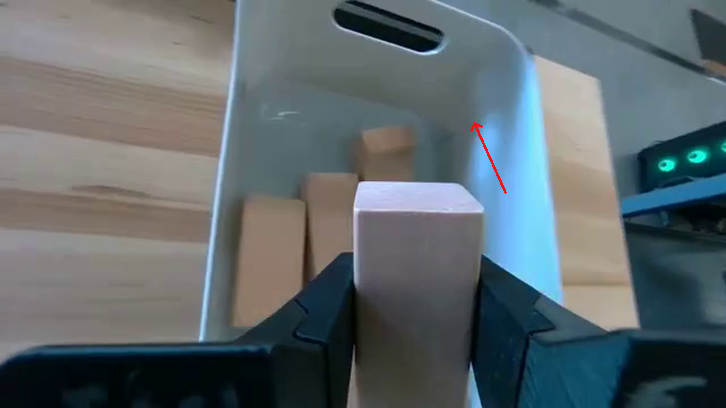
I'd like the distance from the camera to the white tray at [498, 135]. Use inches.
about 7.9 inches
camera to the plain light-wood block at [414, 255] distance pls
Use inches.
about 3.2 inches
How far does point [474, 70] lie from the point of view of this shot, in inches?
about 8.1 inches
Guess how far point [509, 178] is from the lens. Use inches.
about 7.6 inches
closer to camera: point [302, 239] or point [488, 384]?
point [488, 384]
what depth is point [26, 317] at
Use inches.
about 5.9 inches
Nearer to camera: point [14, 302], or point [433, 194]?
point [433, 194]
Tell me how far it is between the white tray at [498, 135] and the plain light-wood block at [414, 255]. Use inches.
about 5.6 inches
